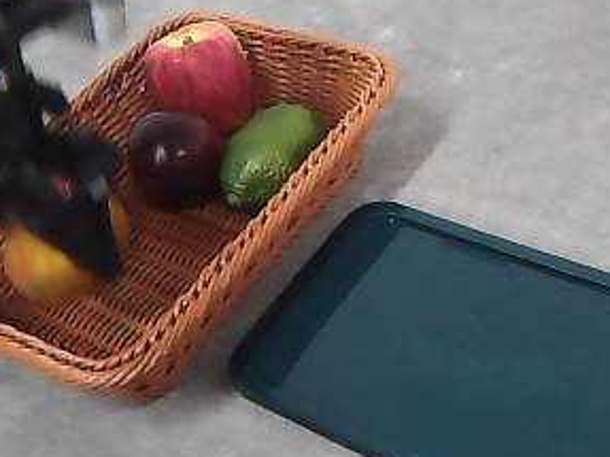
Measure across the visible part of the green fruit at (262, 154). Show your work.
Actual size ≈ 7.6 cm
Opposite edges: (224, 198), (306, 106)
Size in the image = sqrt((306 - 224)^2 + (198 - 106)^2) = 123 px
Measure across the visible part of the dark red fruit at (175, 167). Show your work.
Actual size ≈ 5.9 cm
Opposite edges: (175, 113), (175, 209)
Size in the image = 209 - 113 = 96 px
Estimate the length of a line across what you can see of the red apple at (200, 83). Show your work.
Actual size ≈ 6.8 cm
Opposite edges: (156, 105), (248, 60)
Size in the image = sqrt((248 - 156)^2 + (105 - 60)^2) = 102 px
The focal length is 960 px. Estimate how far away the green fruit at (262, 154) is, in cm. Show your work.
Depth = focal length * actual size / size in the image = 960 * 7.6 / 123 = 59.3 cm
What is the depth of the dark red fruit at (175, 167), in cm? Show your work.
Depth = focal length * actual size / size in the image = 960 * 5.9 / 96 = 59.0 cm
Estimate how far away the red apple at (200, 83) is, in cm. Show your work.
Depth = focal length * actual size / size in the image = 960 * 6.8 / 102 = 64.0 cm
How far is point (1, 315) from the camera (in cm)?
57.9
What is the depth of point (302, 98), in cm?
65.0
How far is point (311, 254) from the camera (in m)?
0.593
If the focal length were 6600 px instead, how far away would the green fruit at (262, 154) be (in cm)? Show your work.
Depth = focal length * actual size / size in the image = 6600 * 7.6 / 123 = 407.8 cm
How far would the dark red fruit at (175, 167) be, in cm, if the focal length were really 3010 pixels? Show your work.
Depth = focal length * actual size / size in the image = 3010 * 5.9 / 96 = 185.0 cm
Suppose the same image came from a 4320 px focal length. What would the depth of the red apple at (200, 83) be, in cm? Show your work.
Depth = focal length * actual size / size in the image = 4320 * 6.8 / 102 = 288.0 cm
